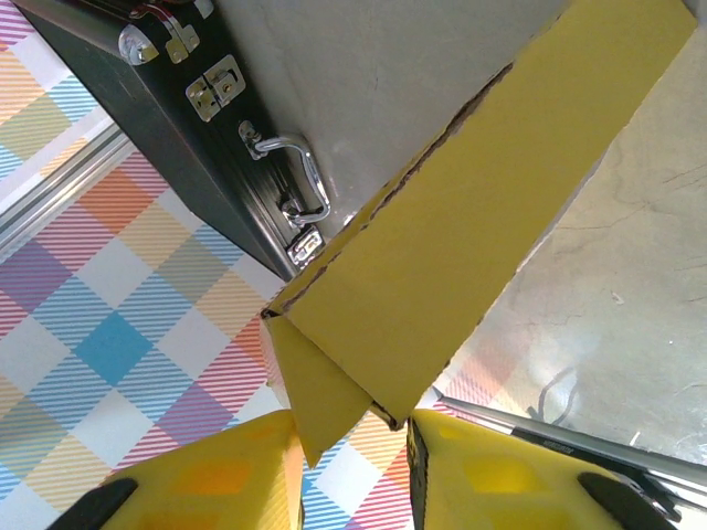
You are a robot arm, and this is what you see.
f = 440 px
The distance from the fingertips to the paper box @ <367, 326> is 0.026 m.
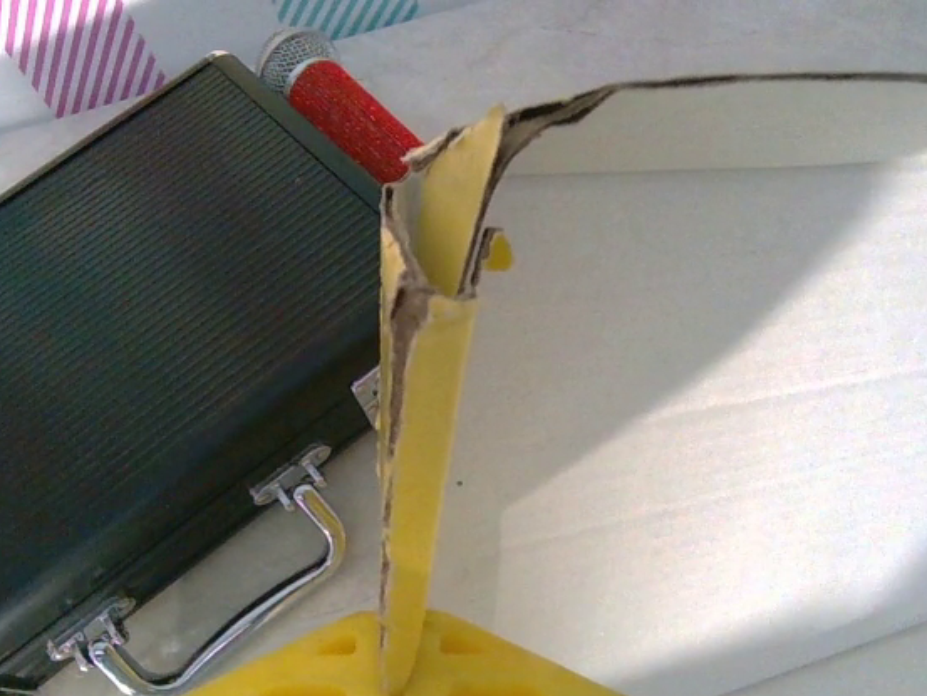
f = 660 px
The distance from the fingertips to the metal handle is 0.195 m.
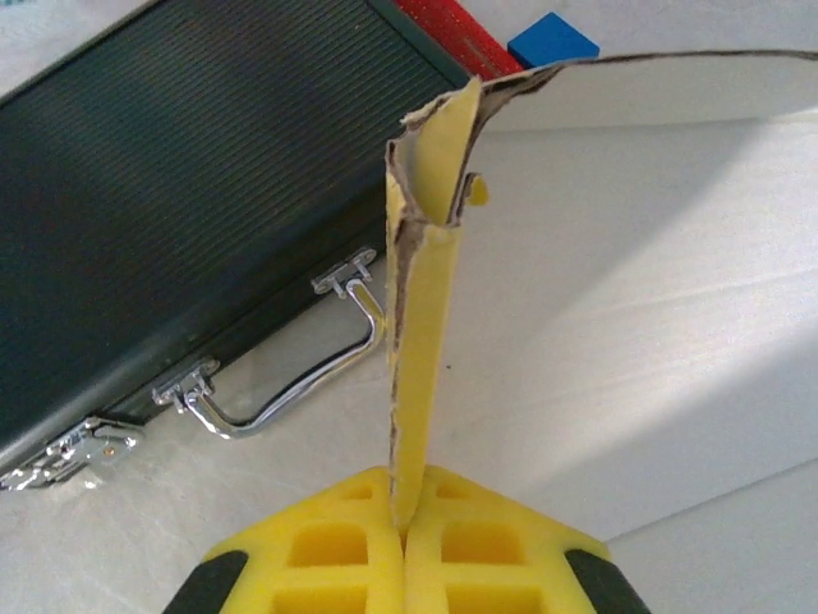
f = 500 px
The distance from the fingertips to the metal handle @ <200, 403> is 0.179 m.
